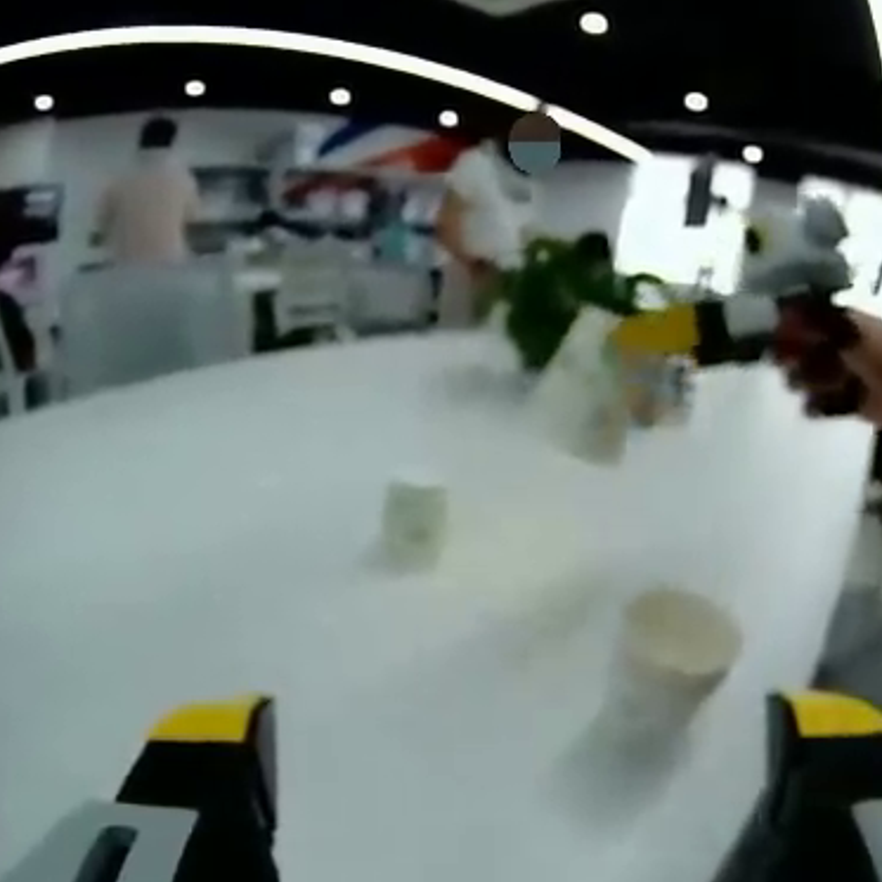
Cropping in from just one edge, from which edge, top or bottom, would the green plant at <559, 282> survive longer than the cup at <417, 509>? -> Bottom
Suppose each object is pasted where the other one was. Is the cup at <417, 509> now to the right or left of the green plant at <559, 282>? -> Right
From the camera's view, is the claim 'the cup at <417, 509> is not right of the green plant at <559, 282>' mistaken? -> No
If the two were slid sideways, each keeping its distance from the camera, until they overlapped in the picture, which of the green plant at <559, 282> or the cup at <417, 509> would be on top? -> The cup
